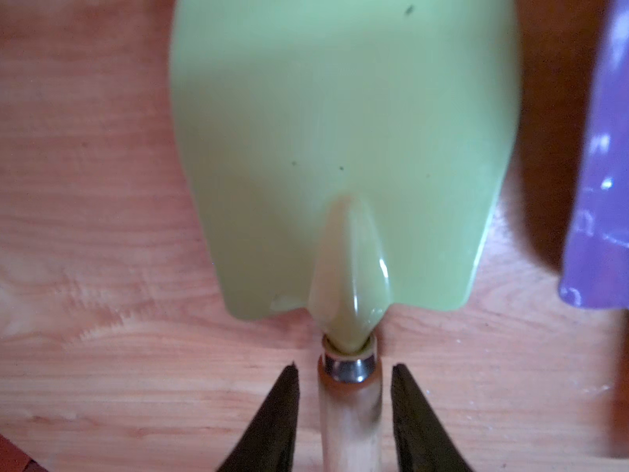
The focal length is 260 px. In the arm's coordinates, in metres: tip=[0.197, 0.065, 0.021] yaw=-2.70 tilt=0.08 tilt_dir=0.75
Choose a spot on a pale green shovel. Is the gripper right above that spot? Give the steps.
Pale green shovel: at (346, 107)
Spot straight below the gripper: (342, 378)
Offset right in the picture ≈ 0.001 m
Offset up in the picture ≈ 0.084 m
Picture right, in the arm's axes = (cos(yaw), sin(yaw)) = (cos(-2.70), sin(-2.70)) = (-0.904, -0.427)
Picture up, in the arm's axes = (-sin(yaw), cos(yaw)) = (0.427, -0.904)
Move = offset right × picture right + offset up × picture up = 0.001 × (-0.904, -0.427) + 0.084 × (0.427, -0.904) = (0.035, -0.076) m
Target = tip + move = (0.197, 0.065) + (0.035, -0.076) = (0.232, -0.011) m
Length of the move = √(0.035² + (-0.076)²) = 0.084 m
Lined up (within 0.02 m)? 0.084 ≥ 0.02, so no
